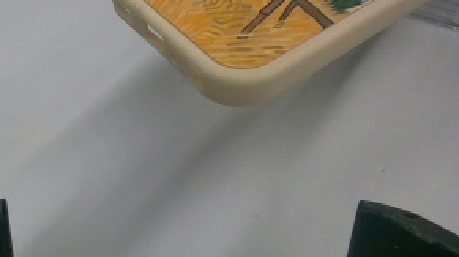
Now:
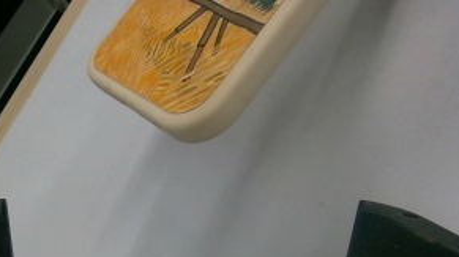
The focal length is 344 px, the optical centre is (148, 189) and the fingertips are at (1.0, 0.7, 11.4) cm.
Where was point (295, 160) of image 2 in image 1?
[237, 168]
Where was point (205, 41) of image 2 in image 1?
[269, 12]
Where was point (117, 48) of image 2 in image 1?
out of view
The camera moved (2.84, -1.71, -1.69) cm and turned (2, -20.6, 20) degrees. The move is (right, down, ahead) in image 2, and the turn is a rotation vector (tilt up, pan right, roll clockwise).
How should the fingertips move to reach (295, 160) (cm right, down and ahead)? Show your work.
Same point in image 1: (237, 168)
Lens distortion: small
Without the rotation = (237, 168) rotated by (-2, 20.6, -20) degrees = (372, 119)
Parallax in x = 372 − 295 = 77 px
Pixels from centre = 372 − 148 = 224 px
Depth = (focal length × move right − pixels from centre × move ahead) ÷ parallax = (344 × 2.84 − 224 × (-1.69)) ÷ 77 = (976.96 − (-378.56)) ÷ 77 = 1355.52 ÷ 77 = 17.6 cm
Right of the camera = (x − centre x) × depth ÷ focal length = (295 − 148) × 17.6 ÷ 344 = 7.5 cm
Down from the camera = (y − centre y) × depth ÷ focal length = (160 − 189) × 17.6 ÷ 344 = -1.5 cm
Offset = (right, down, depth) − fingertips = (7.5, -1.5, 17.6) − (1.0, 0.7, 11.4) = (6.5, -2.2, 6.2) cm
Between the fingers? no
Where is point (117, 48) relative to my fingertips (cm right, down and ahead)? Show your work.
Same point in image 1: out of view, so can't triangulate
Depth by eye ≈ 13.6 cm
Right of the camera = (x − centre x) × depth ÷ focal length = (117 − 148) × 13.6 ÷ 344 = -1.2 cm
Down from the camera = (y − centre y) × depth ÷ focal length = (48 − 189) × 13.6 ÷ 344 = -5.6 cm
Offset = (right, down, depth) − fingertips = (-1.2, -5.6, 13.6) − (1.0, 0.7, 11.4) = (-2.2, -6.3, 2.2) cm
Between the fingers? no
